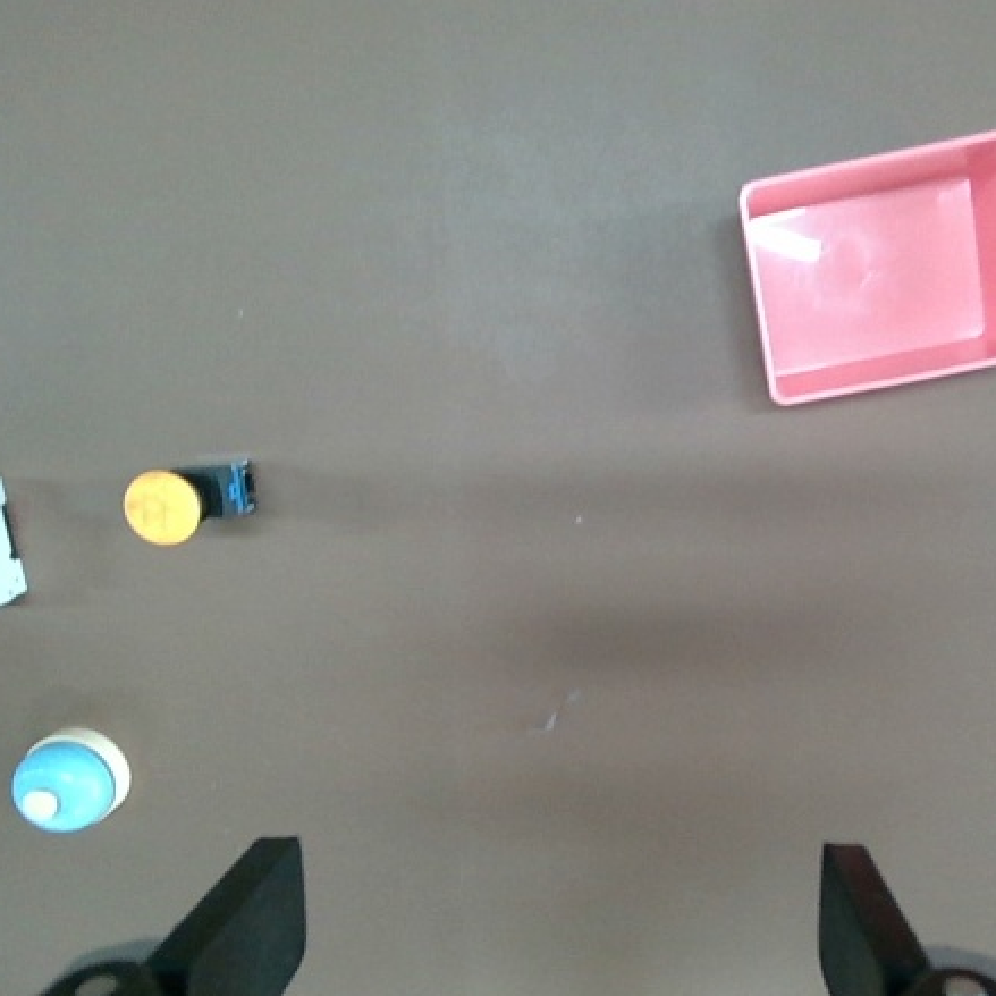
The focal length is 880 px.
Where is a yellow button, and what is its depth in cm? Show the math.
Pixel: (162, 502)
Edges: (127, 490), (198, 525)
Size in pixels = √((198 - 127)² + (525 - 490)²) = 79 px
True size ≈ 4.1 cm
Distance = focal length · true size / size in pixels = 880 · 4.1 / 79 = 45.7 cm
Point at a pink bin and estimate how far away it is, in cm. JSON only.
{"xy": [899, 264], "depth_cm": 49.5}
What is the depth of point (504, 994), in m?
0.62
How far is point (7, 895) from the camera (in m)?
0.60
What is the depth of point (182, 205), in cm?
49.4
